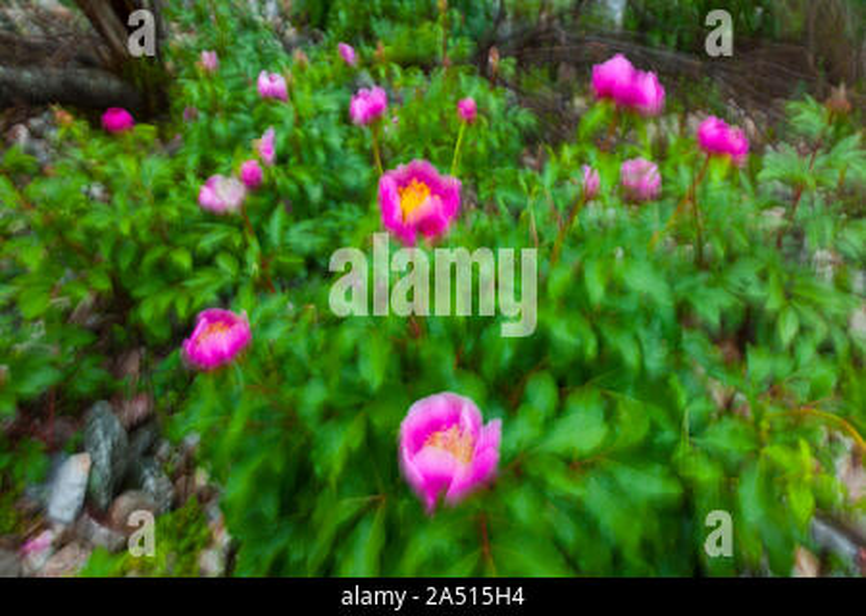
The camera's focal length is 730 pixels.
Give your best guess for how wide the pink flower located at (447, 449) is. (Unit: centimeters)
9.0
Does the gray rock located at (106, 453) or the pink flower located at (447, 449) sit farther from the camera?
gray rock
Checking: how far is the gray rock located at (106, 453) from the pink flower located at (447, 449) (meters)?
0.509
